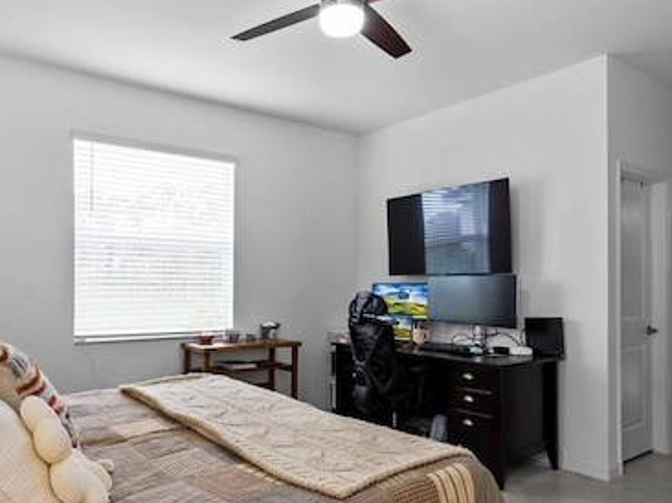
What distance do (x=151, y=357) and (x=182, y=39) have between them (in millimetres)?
2257

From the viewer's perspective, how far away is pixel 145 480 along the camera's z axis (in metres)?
1.52

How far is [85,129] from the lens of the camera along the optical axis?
3.81 metres

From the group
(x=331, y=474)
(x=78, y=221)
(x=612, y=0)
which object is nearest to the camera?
(x=331, y=474)

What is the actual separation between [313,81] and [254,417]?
2.70 metres

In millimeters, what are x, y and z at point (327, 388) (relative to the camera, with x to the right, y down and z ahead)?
(-88, 1310, 5067)

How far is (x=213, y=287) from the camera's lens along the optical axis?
14.5 ft

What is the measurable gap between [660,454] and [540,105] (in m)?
2.78

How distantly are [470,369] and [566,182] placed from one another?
1.49 m

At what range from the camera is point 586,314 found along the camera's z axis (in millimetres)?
3741

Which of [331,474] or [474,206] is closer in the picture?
[331,474]

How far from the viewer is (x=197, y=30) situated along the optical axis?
3199 mm

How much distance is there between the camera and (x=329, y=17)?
230 centimetres

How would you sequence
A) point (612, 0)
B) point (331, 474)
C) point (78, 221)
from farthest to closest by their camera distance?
point (78, 221), point (612, 0), point (331, 474)

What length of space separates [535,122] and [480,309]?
143 cm

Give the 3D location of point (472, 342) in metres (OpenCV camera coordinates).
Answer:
(1.05, 0.72, 4.23)

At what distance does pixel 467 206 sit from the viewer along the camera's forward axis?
4329 millimetres

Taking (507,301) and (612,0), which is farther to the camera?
(507,301)

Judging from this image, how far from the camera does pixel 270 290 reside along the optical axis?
15.6 ft

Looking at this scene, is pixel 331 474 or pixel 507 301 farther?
pixel 507 301

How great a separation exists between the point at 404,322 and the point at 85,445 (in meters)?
3.28

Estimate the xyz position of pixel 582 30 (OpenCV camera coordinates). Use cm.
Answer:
(144, -129, 335)

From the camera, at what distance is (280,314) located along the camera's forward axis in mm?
4799
